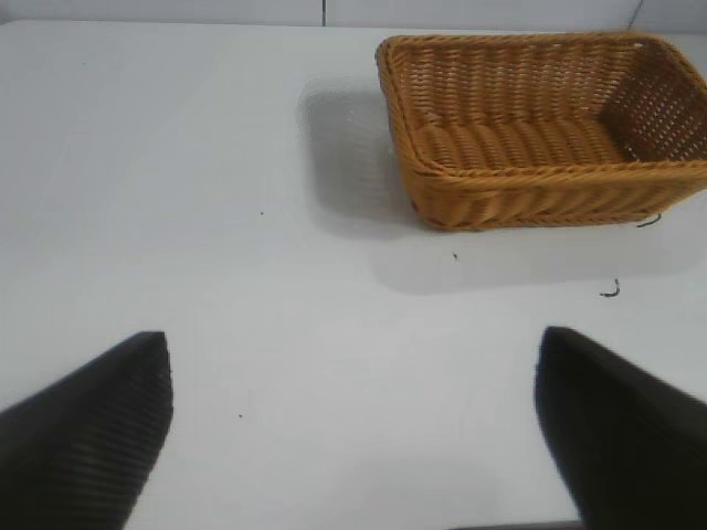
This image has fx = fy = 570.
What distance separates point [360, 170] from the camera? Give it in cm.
I'd estimate 52.5 cm.
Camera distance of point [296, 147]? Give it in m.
About 0.541 m.
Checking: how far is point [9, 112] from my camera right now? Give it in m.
Roughly 0.543 m.
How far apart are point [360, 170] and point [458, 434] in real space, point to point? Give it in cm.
Around 25.4 cm.
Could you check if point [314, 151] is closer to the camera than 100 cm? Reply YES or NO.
YES.
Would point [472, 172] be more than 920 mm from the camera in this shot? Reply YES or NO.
NO.
